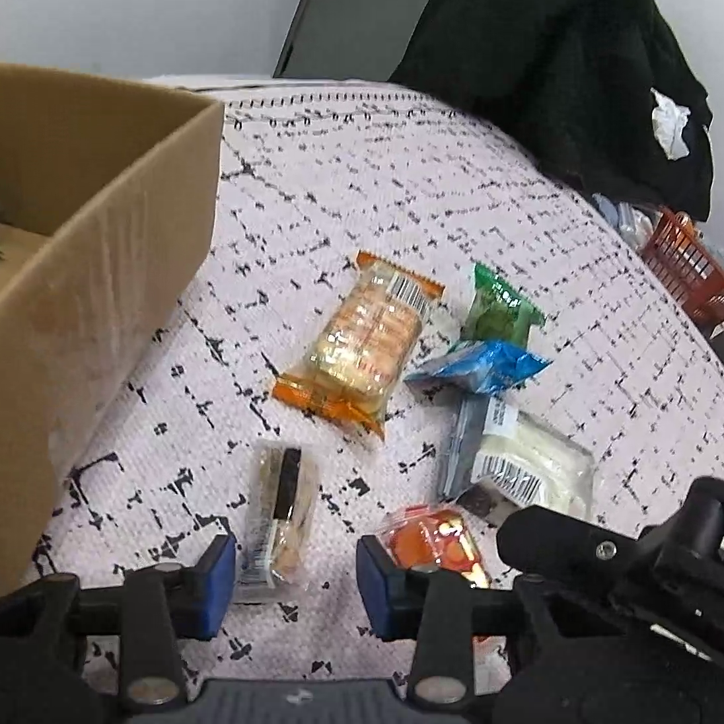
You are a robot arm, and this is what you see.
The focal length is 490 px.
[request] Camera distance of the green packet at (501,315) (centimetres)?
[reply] 23.8
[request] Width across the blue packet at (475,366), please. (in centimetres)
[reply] 2.4
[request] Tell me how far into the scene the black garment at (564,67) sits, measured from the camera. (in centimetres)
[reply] 35.6
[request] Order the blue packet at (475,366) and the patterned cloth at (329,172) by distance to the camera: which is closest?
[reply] blue packet
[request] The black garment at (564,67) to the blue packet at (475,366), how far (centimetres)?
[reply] 43.9
